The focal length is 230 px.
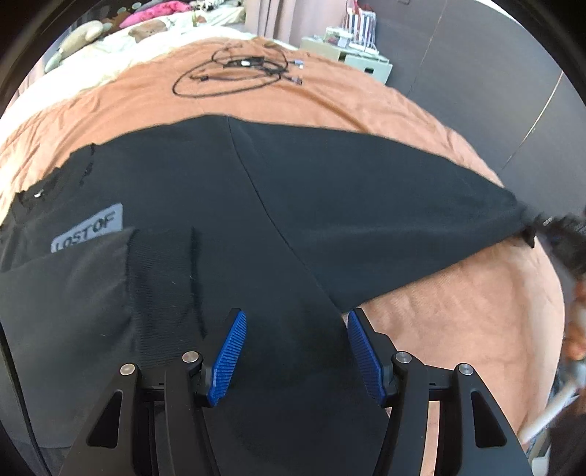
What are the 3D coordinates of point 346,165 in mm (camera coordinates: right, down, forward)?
(50, -84, 198)

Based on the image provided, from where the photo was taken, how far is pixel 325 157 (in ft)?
0.65

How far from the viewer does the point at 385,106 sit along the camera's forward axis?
0.32m

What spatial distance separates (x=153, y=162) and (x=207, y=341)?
0.617ft

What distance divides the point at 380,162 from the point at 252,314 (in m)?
0.20

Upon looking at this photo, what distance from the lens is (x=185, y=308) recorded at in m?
0.12

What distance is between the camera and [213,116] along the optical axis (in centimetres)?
21.5

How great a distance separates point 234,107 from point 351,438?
14.21 inches

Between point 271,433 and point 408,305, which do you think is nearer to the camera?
point 271,433

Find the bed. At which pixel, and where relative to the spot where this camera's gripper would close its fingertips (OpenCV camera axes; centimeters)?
(458, 330), offset (13.4, 2.7, 0.7)

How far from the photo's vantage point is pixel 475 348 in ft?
0.43

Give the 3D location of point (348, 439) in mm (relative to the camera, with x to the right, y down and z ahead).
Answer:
(31, 107, 92)

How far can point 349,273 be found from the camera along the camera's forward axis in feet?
0.47

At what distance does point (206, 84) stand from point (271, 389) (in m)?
0.43

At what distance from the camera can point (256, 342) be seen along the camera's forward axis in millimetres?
114

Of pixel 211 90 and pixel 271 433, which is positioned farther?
pixel 211 90

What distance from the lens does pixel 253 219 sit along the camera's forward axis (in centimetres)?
15.3

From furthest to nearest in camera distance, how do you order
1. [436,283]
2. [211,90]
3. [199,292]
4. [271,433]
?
[211,90] → [436,283] → [199,292] → [271,433]
